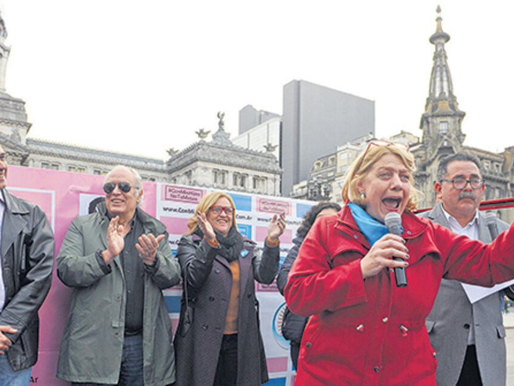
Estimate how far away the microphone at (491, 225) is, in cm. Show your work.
Edge pixels: (487, 213), (493, 239)
Real size across the view ≈ 20.5 cm
Apparent size = √((493 − 487)² + (239 − 213)²) = 27 px
Focal length ≈ 420 px
Depth = focal length × real size ÷ apparent size = 420 × 20.5 ÷ 27 = 318.9 cm
